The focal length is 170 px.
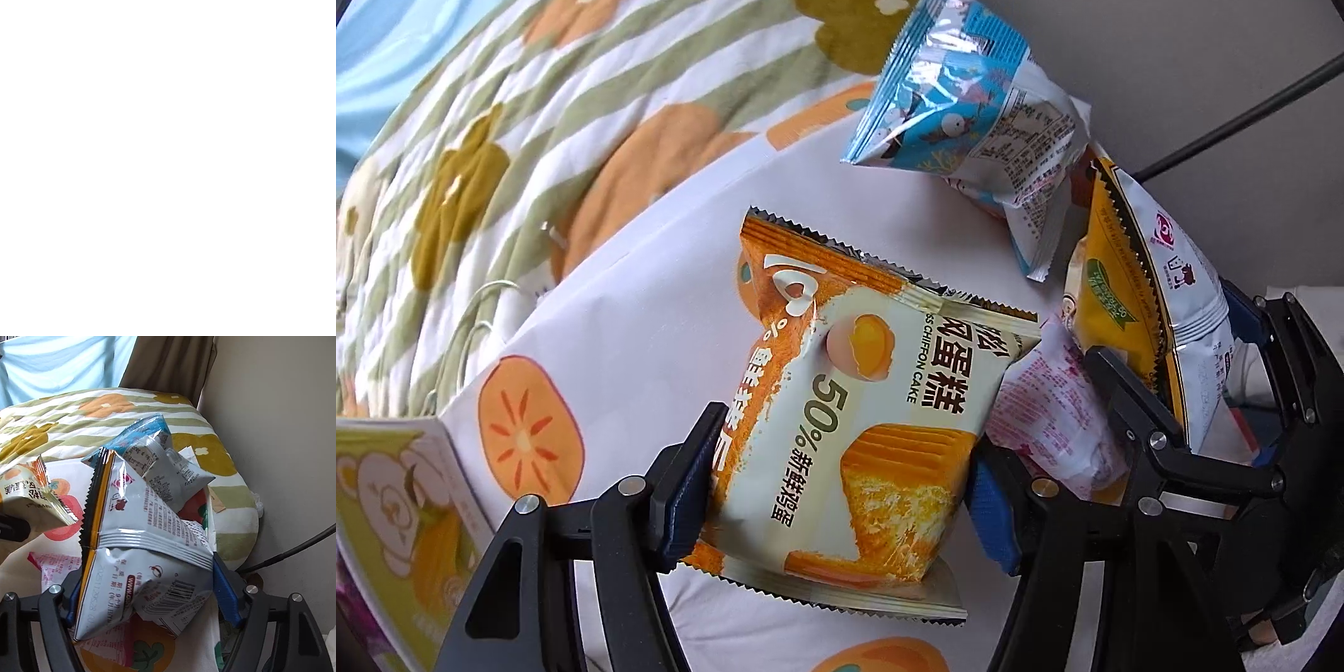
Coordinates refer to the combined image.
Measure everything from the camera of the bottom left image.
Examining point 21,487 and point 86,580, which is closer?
point 86,580

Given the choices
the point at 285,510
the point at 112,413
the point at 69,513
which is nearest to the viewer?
the point at 69,513

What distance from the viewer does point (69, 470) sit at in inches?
8.32

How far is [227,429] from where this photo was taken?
2.681 ft

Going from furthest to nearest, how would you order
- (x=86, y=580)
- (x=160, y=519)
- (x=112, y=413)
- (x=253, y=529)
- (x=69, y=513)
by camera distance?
(x=112, y=413) > (x=253, y=529) > (x=69, y=513) > (x=160, y=519) > (x=86, y=580)

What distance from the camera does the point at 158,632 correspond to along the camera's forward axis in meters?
0.121

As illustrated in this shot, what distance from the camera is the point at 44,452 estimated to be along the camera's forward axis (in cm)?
45.9

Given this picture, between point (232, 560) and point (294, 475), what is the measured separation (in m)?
0.363

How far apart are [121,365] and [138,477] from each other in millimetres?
1334

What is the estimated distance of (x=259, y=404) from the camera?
0.564m

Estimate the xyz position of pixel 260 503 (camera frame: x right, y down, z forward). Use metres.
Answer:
(0.374, -0.006, 0.623)

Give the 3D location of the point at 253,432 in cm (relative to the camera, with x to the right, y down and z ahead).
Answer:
(38.0, -31.2, 63.9)

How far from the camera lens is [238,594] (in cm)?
7.0

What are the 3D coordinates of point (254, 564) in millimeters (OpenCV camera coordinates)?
(385, 257, 649)

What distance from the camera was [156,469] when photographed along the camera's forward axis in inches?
5.72

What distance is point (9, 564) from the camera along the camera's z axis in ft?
0.384

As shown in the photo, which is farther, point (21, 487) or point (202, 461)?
point (202, 461)

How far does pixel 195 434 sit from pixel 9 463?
28.45 inches

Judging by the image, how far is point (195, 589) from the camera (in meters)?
0.087

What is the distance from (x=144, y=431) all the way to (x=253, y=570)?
496 millimetres

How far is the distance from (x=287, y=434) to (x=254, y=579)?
0.581 m

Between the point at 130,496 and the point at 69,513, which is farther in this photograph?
the point at 69,513
